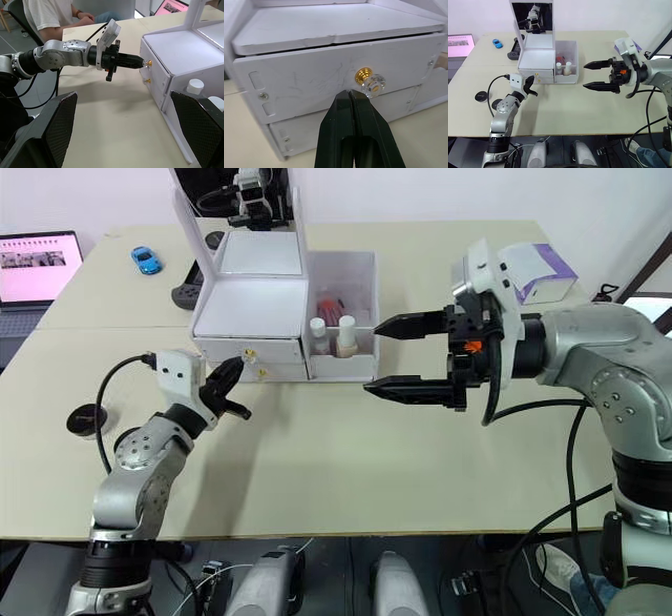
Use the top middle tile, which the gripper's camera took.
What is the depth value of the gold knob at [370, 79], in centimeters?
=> roughly 9.3 cm
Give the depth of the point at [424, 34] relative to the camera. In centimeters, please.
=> roughly 10.4 cm
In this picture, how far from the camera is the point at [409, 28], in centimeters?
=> roughly 9.4 cm
